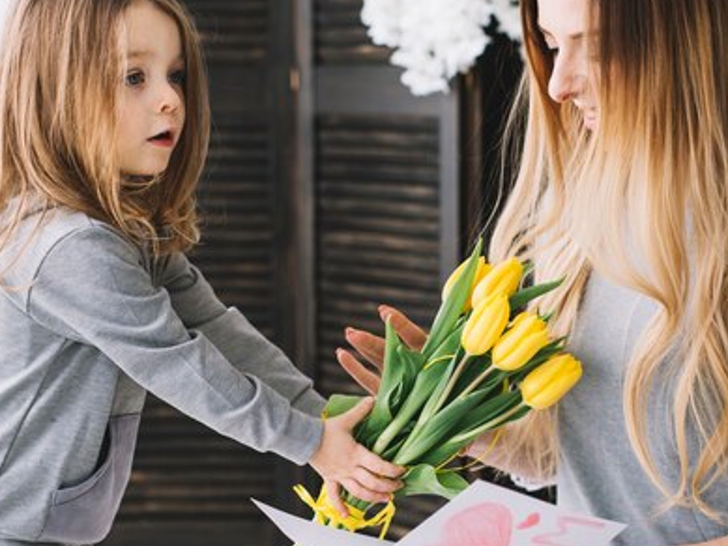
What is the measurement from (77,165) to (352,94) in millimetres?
1702

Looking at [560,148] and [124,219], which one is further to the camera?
[124,219]

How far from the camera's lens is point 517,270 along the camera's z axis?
1471mm

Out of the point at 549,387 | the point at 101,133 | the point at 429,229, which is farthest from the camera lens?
the point at 429,229

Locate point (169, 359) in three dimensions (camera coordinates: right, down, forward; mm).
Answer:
(-232, 104, 1823)

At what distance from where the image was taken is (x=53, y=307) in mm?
1847

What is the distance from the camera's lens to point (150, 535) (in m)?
3.91

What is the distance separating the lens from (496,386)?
4.95 ft

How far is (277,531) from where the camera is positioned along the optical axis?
391 cm

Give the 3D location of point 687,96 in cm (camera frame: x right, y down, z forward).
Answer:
(30, -17, 142)

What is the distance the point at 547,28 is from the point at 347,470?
20.5 inches

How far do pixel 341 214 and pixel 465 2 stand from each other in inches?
28.3

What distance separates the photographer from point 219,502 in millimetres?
3884

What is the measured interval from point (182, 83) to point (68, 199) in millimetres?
259

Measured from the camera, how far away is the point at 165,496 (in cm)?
388

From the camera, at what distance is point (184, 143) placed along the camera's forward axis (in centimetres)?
208

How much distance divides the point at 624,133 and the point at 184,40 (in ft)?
2.50

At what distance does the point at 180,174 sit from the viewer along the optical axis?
2.08m

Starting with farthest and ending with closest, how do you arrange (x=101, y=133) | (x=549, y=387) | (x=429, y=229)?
(x=429, y=229) → (x=101, y=133) → (x=549, y=387)

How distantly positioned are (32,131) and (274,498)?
207cm

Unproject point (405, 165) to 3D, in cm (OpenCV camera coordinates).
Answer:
(9, -25, 348)

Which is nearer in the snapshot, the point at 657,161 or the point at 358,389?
the point at 657,161
